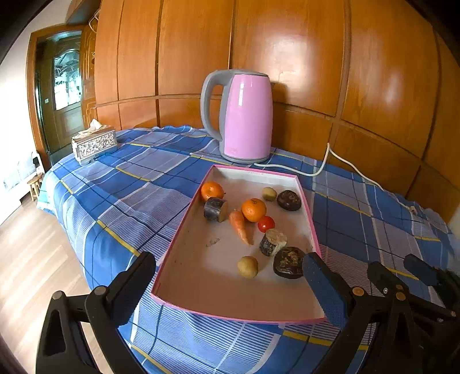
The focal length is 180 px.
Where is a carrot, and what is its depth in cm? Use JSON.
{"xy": [235, 217], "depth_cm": 26.6}
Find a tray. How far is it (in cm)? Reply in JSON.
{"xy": [198, 278], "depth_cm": 20.1}
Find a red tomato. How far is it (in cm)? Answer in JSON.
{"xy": [266, 222], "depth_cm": 25.6}
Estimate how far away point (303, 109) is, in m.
0.488
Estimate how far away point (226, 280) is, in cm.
20.2
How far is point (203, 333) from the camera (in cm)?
15.6
